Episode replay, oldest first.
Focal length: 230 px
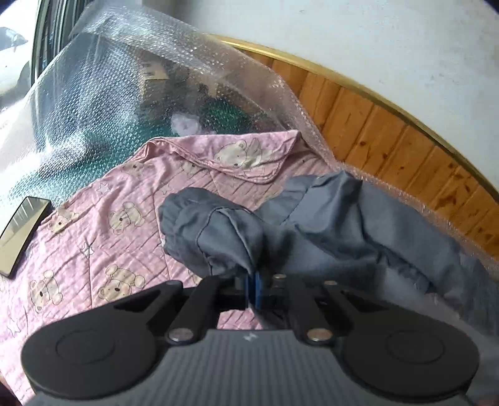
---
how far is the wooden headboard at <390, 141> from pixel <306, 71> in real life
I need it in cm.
24.4 centimetres

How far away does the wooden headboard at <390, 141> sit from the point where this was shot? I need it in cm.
44.5 centimetres

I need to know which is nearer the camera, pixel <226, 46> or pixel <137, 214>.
Pixel <137, 214>

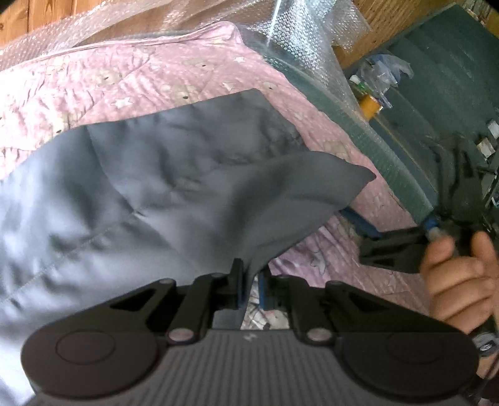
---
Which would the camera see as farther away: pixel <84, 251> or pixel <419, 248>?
Pixel <419, 248>

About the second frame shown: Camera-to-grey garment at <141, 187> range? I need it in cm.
17.7 centimetres

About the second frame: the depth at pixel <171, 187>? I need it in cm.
18.5 centimetres

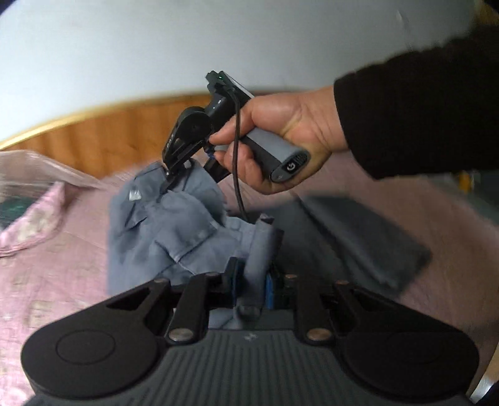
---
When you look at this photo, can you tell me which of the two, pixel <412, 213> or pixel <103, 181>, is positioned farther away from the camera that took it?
Pixel <103, 181>

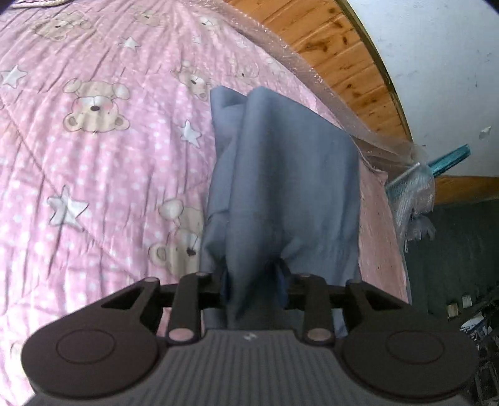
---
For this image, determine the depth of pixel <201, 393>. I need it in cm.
3.8 centimetres

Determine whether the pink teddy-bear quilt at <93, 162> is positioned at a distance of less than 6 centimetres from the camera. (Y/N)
N

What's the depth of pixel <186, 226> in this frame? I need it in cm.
16.6 centimetres

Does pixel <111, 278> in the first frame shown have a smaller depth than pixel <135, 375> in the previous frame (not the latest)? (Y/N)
N

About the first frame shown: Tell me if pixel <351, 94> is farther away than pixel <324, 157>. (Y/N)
N

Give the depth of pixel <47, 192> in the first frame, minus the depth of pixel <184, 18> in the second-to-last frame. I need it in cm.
-11.8 centimetres

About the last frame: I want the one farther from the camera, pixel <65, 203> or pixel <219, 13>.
Pixel <219, 13>

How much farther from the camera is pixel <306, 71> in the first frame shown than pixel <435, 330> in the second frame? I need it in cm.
39.1 centimetres

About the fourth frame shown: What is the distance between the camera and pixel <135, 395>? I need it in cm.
3.5 centimetres

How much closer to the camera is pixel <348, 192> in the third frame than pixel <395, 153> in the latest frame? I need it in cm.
26.6 centimetres

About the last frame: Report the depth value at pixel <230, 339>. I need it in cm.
5.9 centimetres

